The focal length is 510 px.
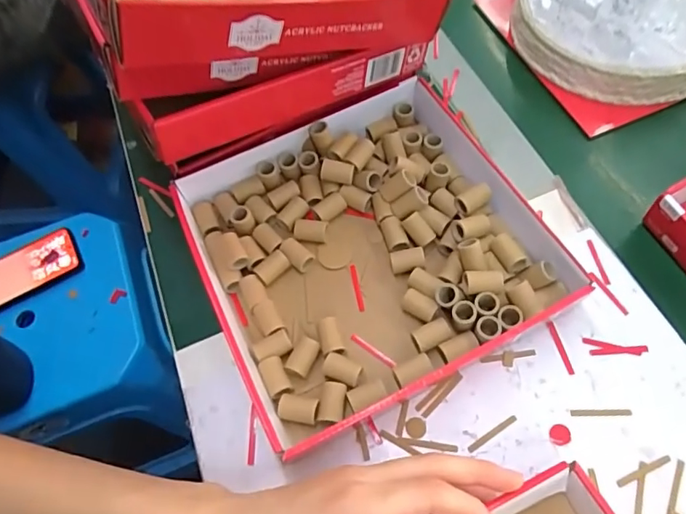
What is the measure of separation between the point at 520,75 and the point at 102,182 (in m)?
0.934

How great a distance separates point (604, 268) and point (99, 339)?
0.615 metres

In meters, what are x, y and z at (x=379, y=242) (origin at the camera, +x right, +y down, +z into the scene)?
(0.030, -0.011, 0.410)

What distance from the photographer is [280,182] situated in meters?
0.440

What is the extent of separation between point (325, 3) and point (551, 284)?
0.789ft

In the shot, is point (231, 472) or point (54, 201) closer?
point (231, 472)

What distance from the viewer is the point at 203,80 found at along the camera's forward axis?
349 millimetres

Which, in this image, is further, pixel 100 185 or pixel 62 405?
pixel 100 185

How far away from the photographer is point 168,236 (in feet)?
1.435

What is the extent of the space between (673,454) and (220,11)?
0.381 meters

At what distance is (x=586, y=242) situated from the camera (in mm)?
394

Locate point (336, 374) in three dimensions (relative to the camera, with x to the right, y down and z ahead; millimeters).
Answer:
(-4, 81, 351)

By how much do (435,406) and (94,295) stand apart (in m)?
0.547

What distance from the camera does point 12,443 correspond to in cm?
35.5

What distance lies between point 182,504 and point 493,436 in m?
0.197

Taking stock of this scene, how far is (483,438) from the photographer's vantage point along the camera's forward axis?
33.4cm

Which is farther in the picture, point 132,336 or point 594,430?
point 132,336

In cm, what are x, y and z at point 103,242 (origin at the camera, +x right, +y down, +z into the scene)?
(-34.9, -2.2, 76.7)

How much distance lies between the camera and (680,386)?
1.092 feet

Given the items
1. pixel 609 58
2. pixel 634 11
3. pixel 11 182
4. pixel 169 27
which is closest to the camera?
pixel 169 27

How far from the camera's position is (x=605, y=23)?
42.4cm

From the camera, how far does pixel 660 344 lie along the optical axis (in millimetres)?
347

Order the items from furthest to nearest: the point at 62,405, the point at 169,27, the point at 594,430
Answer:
the point at 62,405
the point at 594,430
the point at 169,27
